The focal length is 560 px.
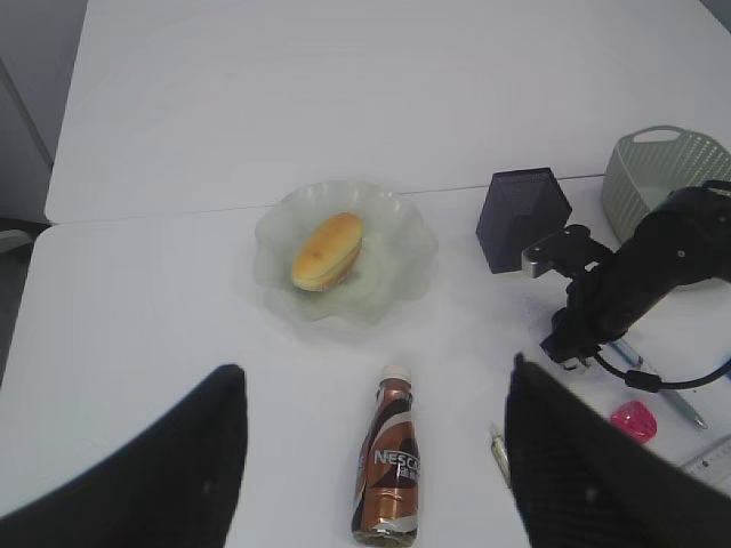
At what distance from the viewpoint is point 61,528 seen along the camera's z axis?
2.53 inches

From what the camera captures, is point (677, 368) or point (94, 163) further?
point (94, 163)

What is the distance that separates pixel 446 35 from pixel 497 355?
2.106ft

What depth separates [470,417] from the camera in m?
0.595

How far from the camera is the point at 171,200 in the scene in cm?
75.9

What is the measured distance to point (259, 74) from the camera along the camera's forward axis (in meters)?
0.934

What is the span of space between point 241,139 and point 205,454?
2.587ft

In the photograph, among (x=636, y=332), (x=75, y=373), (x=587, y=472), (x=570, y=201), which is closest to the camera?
(x=587, y=472)

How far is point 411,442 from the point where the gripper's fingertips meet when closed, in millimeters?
435

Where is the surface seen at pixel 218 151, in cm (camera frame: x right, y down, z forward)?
(-21.5, -15.2, 82.1)

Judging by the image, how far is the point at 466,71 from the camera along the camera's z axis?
0.965 m

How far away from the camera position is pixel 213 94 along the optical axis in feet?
2.947

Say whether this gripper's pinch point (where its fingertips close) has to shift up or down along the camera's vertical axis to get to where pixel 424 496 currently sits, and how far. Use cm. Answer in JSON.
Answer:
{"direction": "down", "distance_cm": 20.0}

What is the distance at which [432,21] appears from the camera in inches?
41.56

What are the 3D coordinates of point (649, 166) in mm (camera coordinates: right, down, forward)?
(396, -125, 792)

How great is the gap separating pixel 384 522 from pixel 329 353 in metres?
0.201

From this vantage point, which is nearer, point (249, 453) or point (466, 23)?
point (249, 453)

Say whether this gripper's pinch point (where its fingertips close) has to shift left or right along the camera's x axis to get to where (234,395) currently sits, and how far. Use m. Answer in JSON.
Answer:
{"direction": "left", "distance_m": 0.027}

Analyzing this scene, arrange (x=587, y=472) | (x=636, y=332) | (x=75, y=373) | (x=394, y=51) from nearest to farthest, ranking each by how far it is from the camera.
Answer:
1. (x=587, y=472)
2. (x=75, y=373)
3. (x=636, y=332)
4. (x=394, y=51)

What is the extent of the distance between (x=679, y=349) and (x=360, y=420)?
38.0 cm

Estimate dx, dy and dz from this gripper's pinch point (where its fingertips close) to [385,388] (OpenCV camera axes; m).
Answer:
(0.017, 0.103, 0.447)

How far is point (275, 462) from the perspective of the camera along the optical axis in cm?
55.7

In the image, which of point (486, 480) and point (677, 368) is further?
point (677, 368)

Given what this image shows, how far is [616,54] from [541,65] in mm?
148

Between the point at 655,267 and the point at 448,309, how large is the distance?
25.4 cm

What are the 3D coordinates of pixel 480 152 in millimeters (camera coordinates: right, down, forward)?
(171, -155, 846)

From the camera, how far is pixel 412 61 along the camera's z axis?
0.976 meters
